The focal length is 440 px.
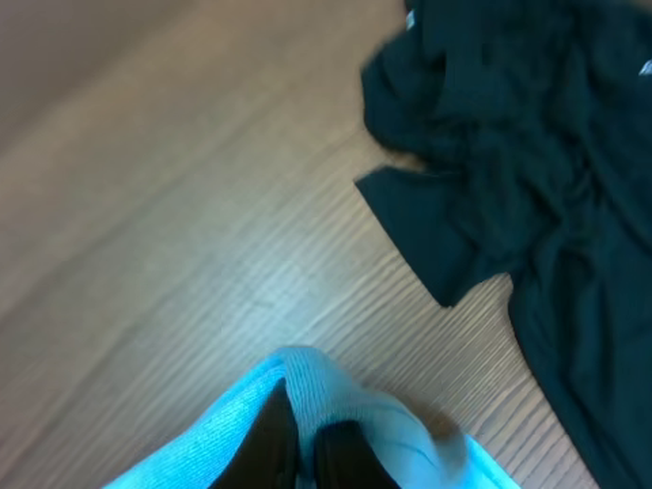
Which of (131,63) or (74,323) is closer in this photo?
(74,323)

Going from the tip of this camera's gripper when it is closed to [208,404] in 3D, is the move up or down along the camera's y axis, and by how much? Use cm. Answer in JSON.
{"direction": "down", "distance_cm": 11.1}

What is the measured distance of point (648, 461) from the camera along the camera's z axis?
376 mm

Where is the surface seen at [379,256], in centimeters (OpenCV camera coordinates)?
(5.1, 1.1, 42.7)

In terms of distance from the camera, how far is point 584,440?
384 millimetres

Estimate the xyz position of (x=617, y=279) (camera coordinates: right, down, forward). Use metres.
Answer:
(0.252, 0.030, 0.393)

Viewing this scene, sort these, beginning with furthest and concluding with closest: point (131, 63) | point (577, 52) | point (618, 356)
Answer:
point (131, 63) > point (577, 52) > point (618, 356)

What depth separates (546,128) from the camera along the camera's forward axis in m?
0.405

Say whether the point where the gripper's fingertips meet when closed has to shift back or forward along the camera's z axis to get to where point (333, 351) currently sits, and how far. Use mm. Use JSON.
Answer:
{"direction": "forward", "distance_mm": 313}

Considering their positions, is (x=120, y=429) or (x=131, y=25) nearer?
(x=120, y=429)

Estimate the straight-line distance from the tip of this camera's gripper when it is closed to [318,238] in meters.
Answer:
0.338

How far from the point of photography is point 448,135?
0.412 m

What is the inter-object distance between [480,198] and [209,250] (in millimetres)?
258

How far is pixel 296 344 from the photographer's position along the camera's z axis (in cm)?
40.8

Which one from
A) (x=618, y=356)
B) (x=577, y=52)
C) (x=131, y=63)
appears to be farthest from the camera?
(x=131, y=63)

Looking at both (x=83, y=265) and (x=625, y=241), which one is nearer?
(x=625, y=241)

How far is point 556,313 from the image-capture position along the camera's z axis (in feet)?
1.321

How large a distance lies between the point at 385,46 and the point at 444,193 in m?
0.164

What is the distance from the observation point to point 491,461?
1.247 ft

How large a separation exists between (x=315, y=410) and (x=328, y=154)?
1.287 feet

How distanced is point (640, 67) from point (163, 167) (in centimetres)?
45.8

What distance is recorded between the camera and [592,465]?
382mm

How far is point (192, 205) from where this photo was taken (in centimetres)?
44.0

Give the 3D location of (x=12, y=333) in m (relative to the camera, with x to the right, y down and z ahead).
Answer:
(-0.306, 0.087, 0.412)

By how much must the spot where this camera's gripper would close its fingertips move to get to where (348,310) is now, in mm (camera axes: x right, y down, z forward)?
(25, 27, 321)

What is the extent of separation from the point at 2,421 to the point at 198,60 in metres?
0.411

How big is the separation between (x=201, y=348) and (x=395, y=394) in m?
0.183
